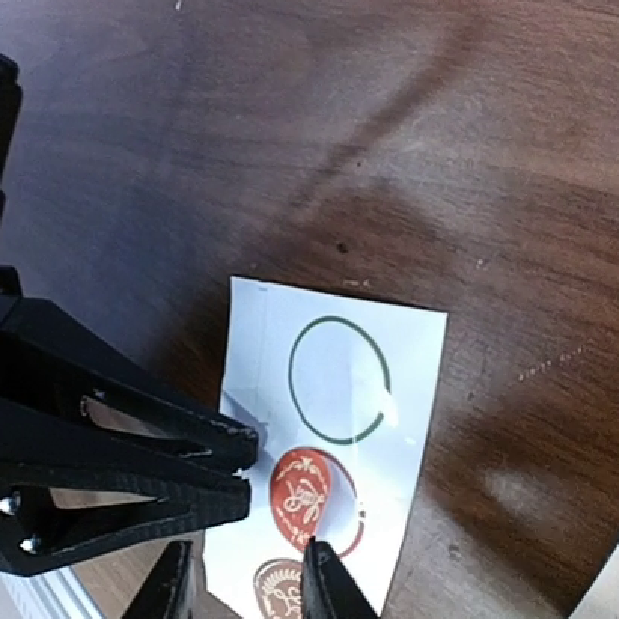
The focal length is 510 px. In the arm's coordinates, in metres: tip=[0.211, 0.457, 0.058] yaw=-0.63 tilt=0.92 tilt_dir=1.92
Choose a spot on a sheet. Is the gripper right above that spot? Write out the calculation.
Sheet: pixel (354, 387)
Spot straight below the gripper: (365, 510)
Offset right in the image ≈ -0.004 m
Offset up in the image ≈ 0.032 m
Image right, in the arm's axes = (cos(yaw), sin(yaw)) = (cos(-0.63), sin(-0.63)) = (0.808, -0.589)
Image up, in the arm's axes = (-sin(yaw), cos(yaw)) = (0.589, 0.808)
Move = offset right × image right + offset up × image up = -0.004 × (0.808, -0.589) + 0.032 × (0.589, 0.808) = (0.016, 0.028) m
Target = tip + move = (0.211, 0.457) + (0.016, 0.028) = (0.227, 0.485) m
Length of the move = √(0.016² + 0.028²) = 0.032 m
Lined up (within 0.02 m)? 0.032 ≥ 0.02, so no
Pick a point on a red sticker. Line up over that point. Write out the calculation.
Red sticker: pixel (301, 490)
Spot straight below the gripper: (365, 510)
Offset right in the image ≈ -0.021 m
Offset up in the image ≈ 0.002 m
Image right, in the arm's axes = (cos(yaw), sin(yaw)) = (cos(-0.63), sin(-0.63)) = (0.808, -0.589)
Image up, in the arm's axes = (-sin(yaw), cos(yaw)) = (0.589, 0.808)
Move = offset right × image right + offset up × image up = -0.021 × (0.808, -0.589) + 0.002 × (0.589, 0.808) = (-0.016, 0.014) m
Target = tip + move = (0.211, 0.457) + (-0.016, 0.014) = (0.195, 0.471) m
Length of the move = √((-0.016)² + 0.014²) = 0.021 m
Lined up to begin with (within 0.02 m)? 0.021 ≥ 0.02, so no
